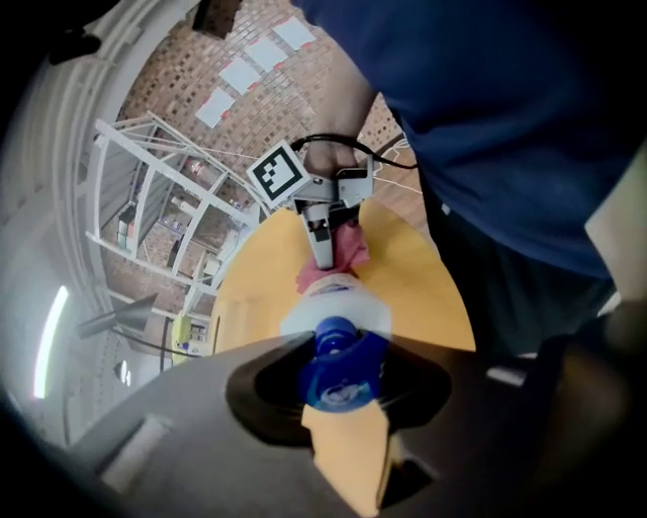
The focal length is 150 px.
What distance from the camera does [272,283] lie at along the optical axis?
0.42 meters

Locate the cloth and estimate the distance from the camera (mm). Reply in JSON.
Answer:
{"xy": [339, 253], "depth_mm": 229}

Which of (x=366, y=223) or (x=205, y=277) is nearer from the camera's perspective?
(x=366, y=223)

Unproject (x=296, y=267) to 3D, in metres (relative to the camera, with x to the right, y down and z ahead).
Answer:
(-0.084, 0.028, 0.382)

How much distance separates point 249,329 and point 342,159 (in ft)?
1.50

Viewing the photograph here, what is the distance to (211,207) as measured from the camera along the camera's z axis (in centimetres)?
128.2

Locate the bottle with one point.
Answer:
(334, 304)

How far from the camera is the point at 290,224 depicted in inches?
19.28

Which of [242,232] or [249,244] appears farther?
[242,232]

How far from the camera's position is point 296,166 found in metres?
0.16

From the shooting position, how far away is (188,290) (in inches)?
59.02

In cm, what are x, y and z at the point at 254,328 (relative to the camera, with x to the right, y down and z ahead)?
(-21.5, 20.6, 38.6)

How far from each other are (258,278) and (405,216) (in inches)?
42.62

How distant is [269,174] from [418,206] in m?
1.17

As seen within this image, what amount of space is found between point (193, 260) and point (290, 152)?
220.4 centimetres

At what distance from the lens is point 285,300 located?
359 mm

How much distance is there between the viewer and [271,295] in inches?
15.82

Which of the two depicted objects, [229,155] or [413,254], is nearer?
[413,254]

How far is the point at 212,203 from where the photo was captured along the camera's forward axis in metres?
0.79

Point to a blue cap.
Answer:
(339, 354)
